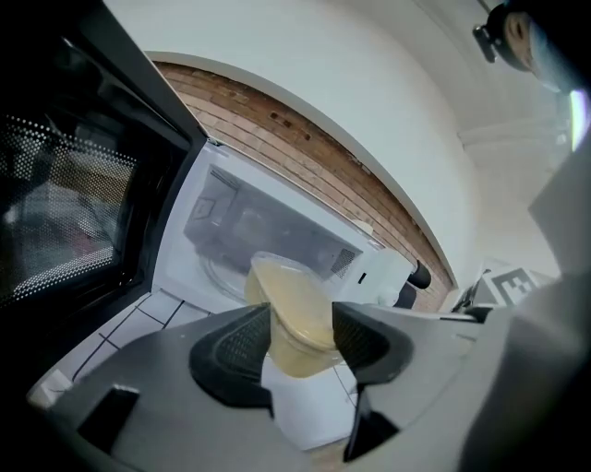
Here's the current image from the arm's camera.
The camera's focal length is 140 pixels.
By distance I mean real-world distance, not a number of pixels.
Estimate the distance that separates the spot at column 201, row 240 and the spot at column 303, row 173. 527 mm
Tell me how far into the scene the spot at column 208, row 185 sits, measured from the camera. 189 mm
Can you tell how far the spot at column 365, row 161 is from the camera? 632 mm
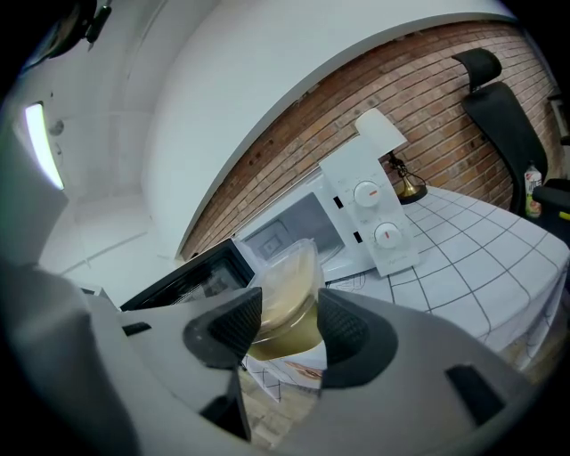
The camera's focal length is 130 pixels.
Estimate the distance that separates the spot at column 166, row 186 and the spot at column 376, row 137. 1859 mm
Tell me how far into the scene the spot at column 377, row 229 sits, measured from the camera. 198 mm
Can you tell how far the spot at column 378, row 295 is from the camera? 207 mm
